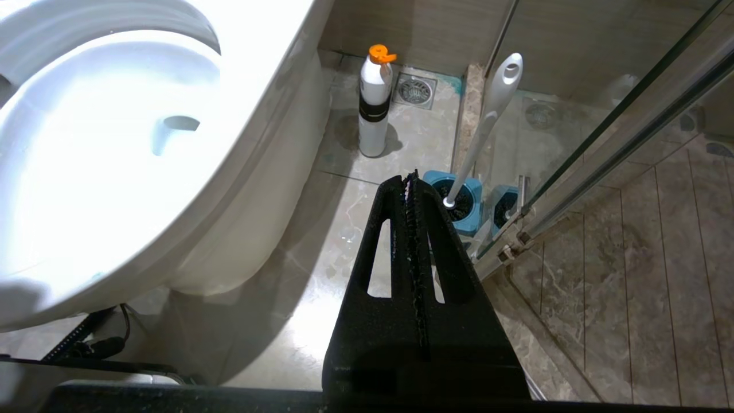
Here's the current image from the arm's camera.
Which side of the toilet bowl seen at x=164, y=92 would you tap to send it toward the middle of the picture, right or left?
Left
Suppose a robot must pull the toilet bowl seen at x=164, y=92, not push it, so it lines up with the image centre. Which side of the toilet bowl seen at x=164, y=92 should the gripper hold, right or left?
Right
